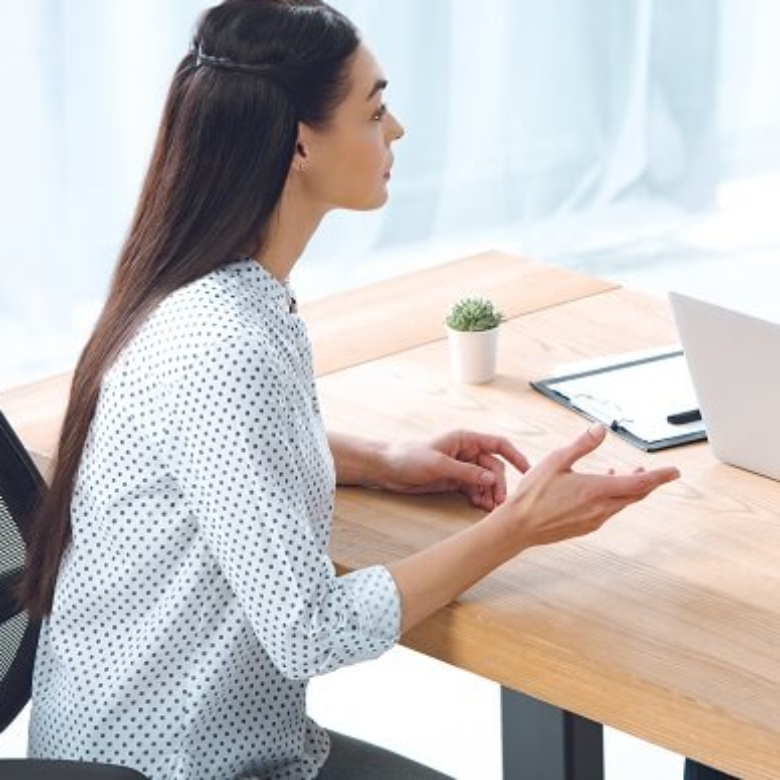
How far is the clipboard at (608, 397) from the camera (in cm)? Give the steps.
Endpoints: (532, 387), (682, 350)
Actual span ≈ 16.8 cm
Span in the image = sqrt((682 - 532)^2 + (387 - 350)^2) = 154 px
Focal length ≈ 4080 px
Distance = focal length * actual span / span in the image = 4080 * 16.8 / 154 = 445.1 cm
